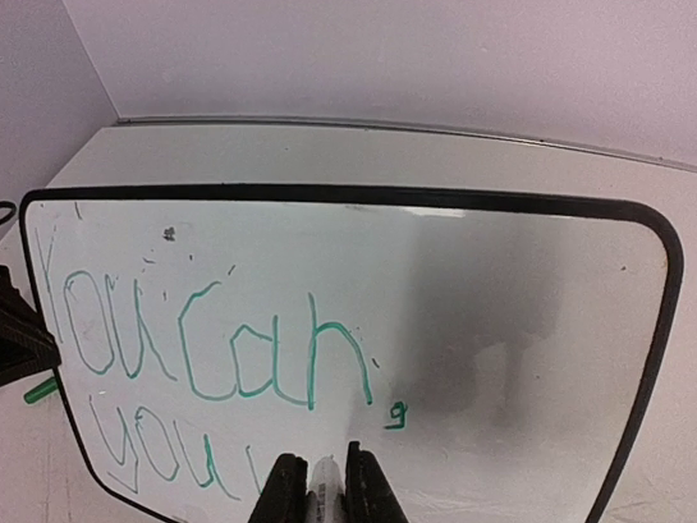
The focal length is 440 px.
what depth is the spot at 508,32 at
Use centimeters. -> The depth of the spot at 508,32 is 39.3 cm.
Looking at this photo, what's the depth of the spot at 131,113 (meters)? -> The spot at 131,113 appears at a camera distance of 0.680 m.
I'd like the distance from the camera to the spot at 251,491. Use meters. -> The z-distance from the camera to the spot at 251,491 is 0.194 m.
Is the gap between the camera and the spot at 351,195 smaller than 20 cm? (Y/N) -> Y.
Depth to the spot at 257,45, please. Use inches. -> The spot at 257,45 sits 19.9 in from the camera.
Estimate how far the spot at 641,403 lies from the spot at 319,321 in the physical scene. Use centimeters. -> The vector from the spot at 319,321 to the spot at 641,403 has a length of 11.8 cm.
